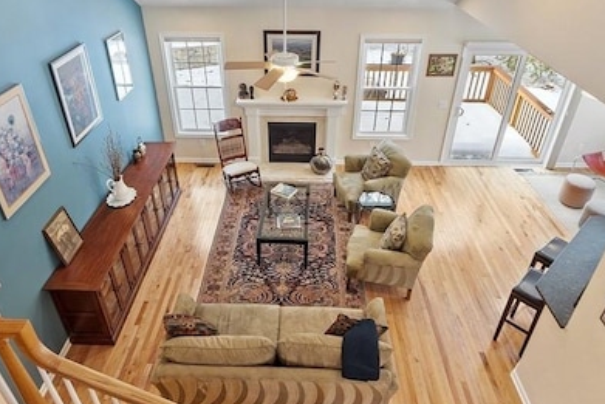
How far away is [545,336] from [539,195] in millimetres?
3805

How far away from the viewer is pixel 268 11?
617 cm

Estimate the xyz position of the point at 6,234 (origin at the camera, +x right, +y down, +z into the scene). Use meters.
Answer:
(-2.41, 0.25, 3.36)

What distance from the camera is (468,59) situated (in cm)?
653

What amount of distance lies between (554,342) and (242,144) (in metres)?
5.15

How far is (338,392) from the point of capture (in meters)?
3.47

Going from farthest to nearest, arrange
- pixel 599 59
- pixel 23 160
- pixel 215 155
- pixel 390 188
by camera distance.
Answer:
1. pixel 215 155
2. pixel 390 188
3. pixel 23 160
4. pixel 599 59

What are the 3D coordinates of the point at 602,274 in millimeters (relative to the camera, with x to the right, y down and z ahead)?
(2090, 496, 2972)

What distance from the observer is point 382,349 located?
11.4 feet

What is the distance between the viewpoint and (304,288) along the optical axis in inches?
198

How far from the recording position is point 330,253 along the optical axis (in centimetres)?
557

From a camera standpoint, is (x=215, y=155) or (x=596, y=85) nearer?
(x=596, y=85)

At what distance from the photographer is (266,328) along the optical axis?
3.96 metres

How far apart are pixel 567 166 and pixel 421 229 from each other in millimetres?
4520

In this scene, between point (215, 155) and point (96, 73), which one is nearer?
point (96, 73)

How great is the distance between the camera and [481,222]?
6.20 metres

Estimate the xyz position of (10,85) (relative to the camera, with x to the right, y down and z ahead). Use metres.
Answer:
(-2.46, -0.98, 3.39)

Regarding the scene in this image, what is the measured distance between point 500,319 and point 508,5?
128 inches

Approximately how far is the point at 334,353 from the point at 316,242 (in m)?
2.44

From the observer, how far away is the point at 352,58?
659 centimetres

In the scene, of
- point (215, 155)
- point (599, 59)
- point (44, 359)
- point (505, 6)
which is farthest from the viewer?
point (215, 155)

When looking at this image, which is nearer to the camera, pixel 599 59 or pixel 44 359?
pixel 44 359

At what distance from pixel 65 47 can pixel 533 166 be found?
7434 millimetres
